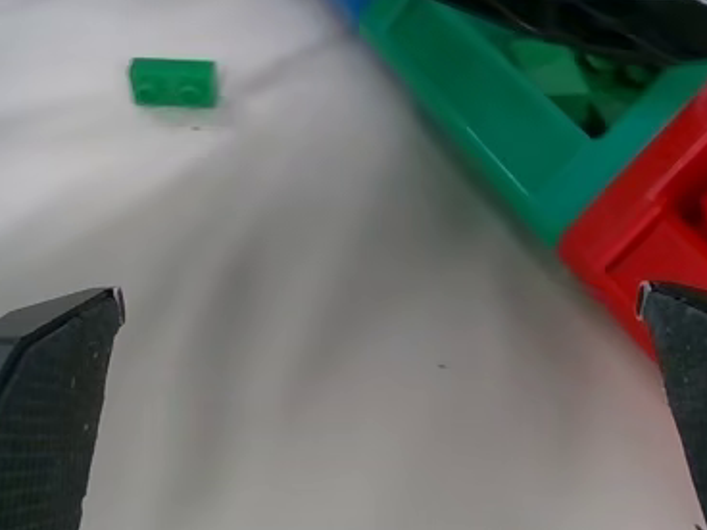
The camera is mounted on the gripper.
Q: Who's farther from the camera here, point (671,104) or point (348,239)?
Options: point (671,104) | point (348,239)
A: point (348,239)
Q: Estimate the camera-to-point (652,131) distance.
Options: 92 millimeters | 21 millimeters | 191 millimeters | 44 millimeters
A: 191 millimeters
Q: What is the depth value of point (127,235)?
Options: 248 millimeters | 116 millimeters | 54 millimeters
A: 248 millimeters
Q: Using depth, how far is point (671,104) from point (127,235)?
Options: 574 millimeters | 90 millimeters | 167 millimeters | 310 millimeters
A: 167 millimeters
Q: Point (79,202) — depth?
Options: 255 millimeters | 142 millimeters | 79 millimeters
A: 255 millimeters
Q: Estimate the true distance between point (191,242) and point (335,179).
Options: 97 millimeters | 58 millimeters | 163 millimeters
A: 58 millimeters
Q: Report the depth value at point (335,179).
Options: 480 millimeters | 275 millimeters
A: 275 millimeters
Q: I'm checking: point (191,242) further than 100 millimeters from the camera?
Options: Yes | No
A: Yes
